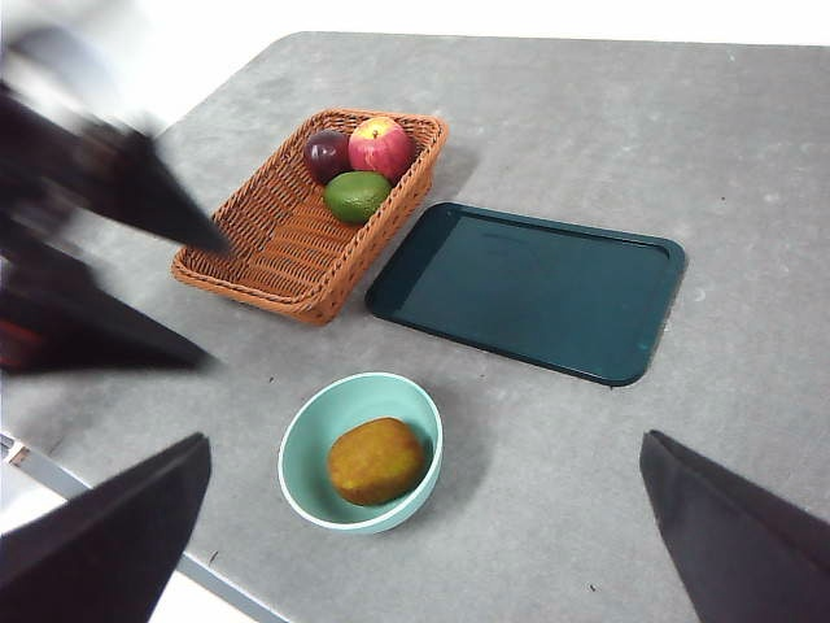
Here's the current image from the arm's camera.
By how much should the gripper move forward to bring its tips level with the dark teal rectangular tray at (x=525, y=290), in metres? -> About 0.403 m.
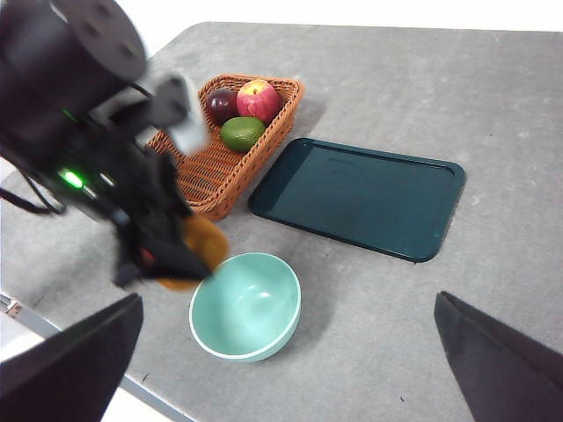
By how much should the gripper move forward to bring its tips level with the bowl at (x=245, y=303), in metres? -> About 0.288 m.
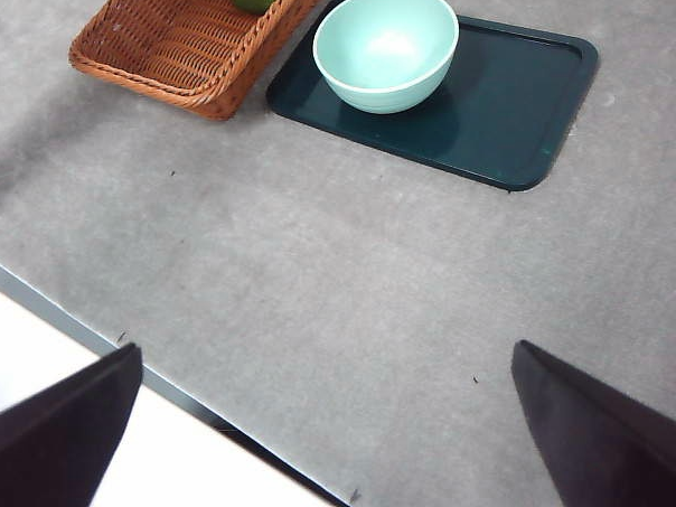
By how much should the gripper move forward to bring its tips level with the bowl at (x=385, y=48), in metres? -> About 0.392 m.
